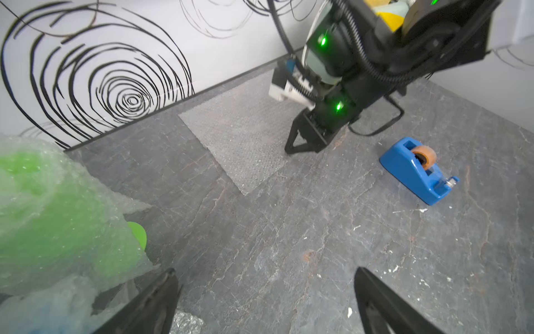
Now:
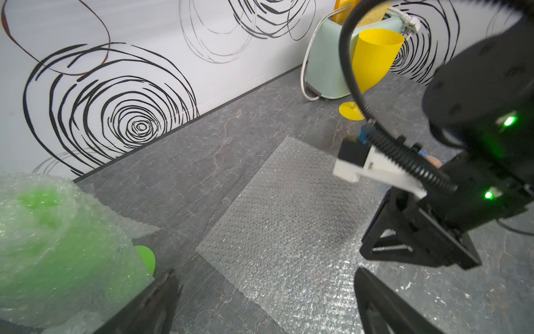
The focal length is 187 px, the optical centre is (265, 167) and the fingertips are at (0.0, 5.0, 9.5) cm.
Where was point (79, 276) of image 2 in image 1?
[66, 246]
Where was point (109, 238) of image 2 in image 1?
[99, 209]
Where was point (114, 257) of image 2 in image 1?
[104, 229]
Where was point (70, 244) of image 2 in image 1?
[56, 211]
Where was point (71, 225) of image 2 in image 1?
[57, 191]
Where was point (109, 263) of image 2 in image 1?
[99, 234]
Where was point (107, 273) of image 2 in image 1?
[96, 245]
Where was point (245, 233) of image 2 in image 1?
[238, 213]
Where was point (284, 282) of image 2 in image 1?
[275, 261]
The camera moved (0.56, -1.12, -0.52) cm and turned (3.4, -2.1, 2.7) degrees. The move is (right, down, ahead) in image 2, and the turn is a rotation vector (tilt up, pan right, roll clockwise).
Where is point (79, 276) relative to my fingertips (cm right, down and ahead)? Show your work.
Same point in image 1: (66, 246)
Lens distortion: small, but non-square pixels can throw off triangulation
Depth by eye ~ 16.6 cm
Right of the camera ~ -16.6 cm
Down from the camera ~ 9.1 cm
From the fingertips = (right, down, depth) - fingertips = (-16.6, 9.1, 16.6) - (0.0, 5.0, 9.5) = (-16.6, 4.1, 7.1) cm
Between the fingers? no
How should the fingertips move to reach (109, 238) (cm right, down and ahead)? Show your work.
Same point in image 1: (99, 209)
Lens distortion: small, but non-square pixels can throw off triangulation
Depth by eye ~ 18.7 cm
Right of the camera ~ -15.7 cm
Down from the camera ~ 6.7 cm
From the fingertips = (right, down, depth) - fingertips = (-15.7, 6.7, 18.7) - (0.0, 5.0, 9.5) = (-15.7, 1.7, 9.2) cm
Between the fingers? no
